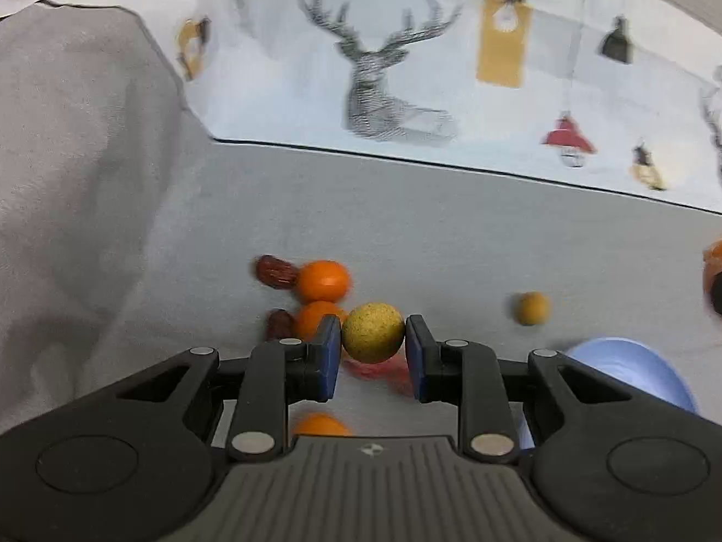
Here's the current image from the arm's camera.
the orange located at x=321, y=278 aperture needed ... 39 mm
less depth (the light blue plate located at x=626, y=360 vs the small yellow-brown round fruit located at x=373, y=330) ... The small yellow-brown round fruit
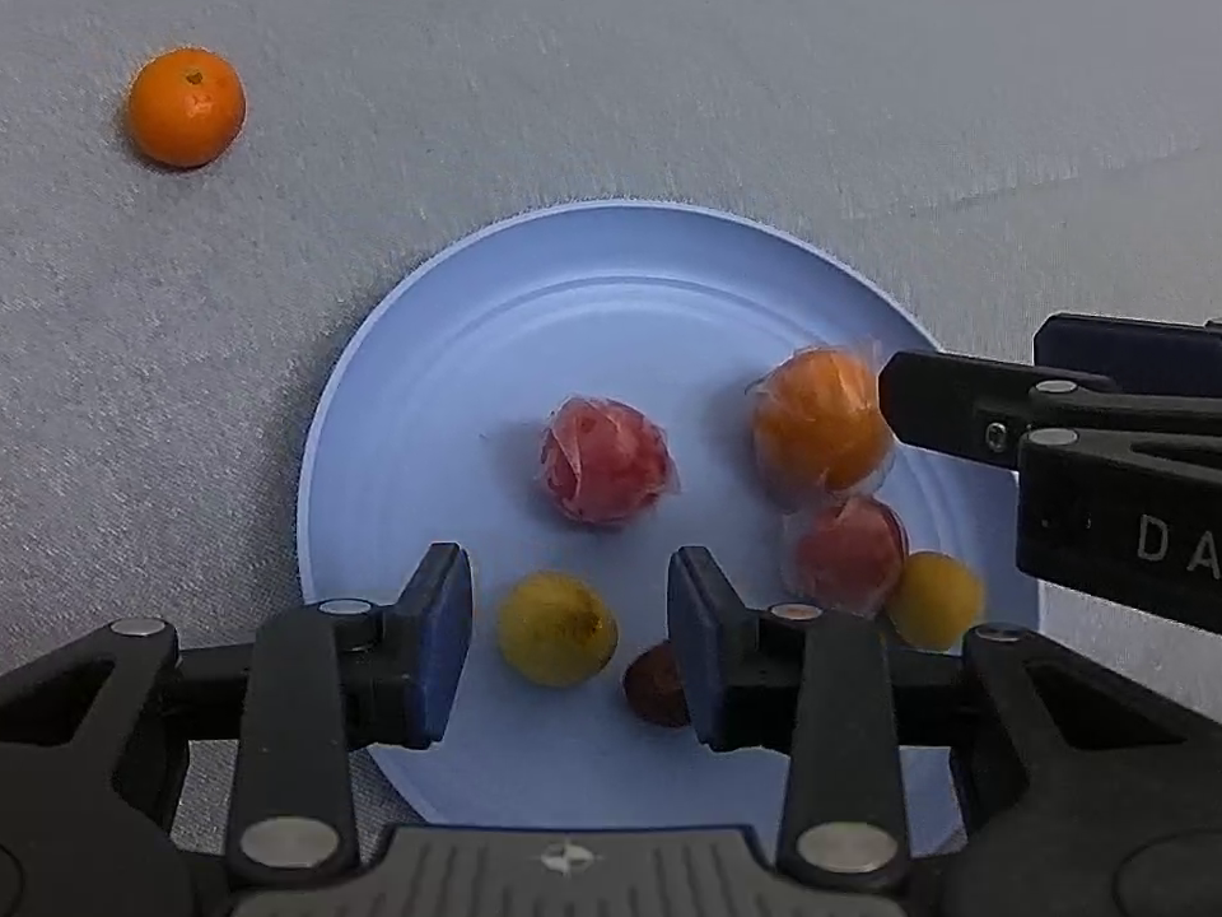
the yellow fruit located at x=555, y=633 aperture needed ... 28 mm
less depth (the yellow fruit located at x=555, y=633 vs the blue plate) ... The yellow fruit
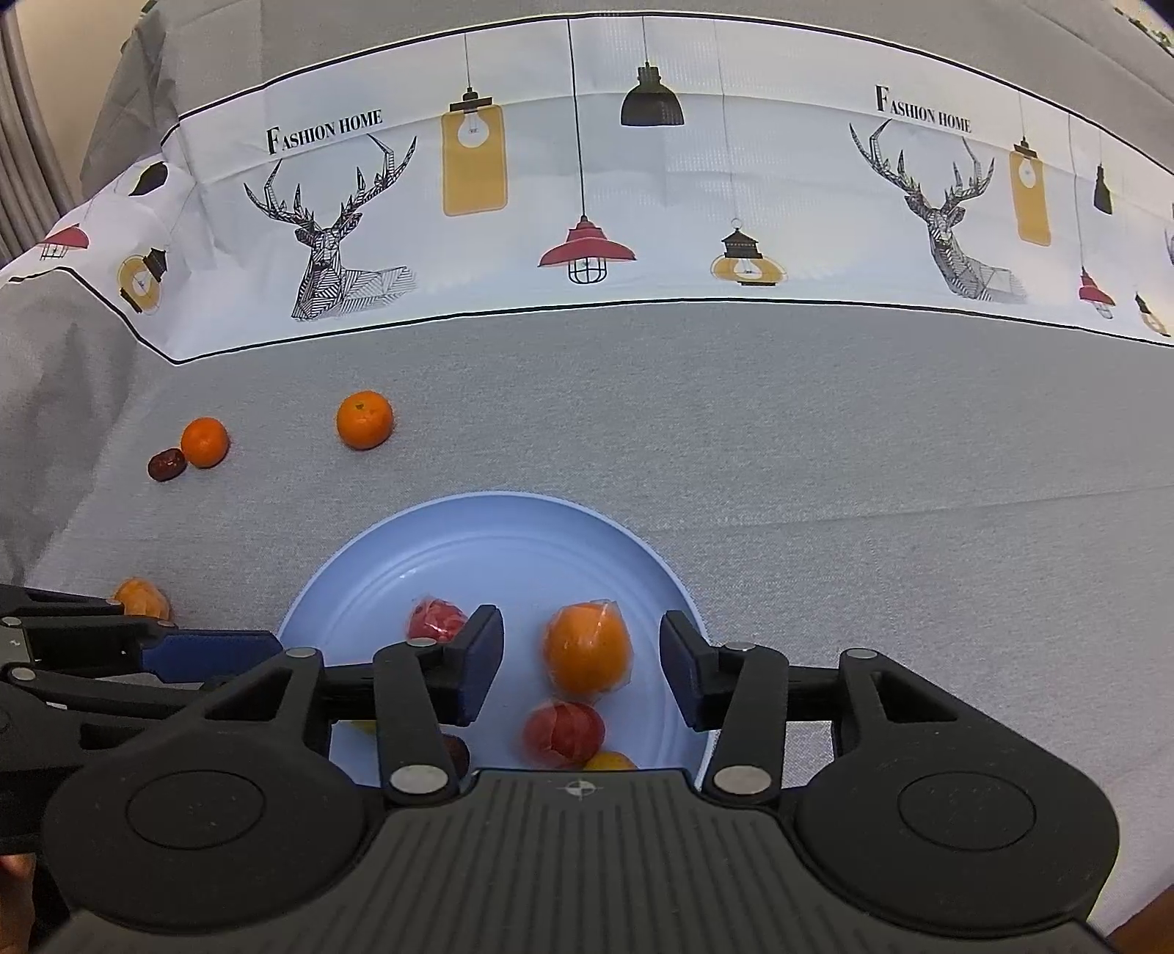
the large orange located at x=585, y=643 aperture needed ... 36 mm
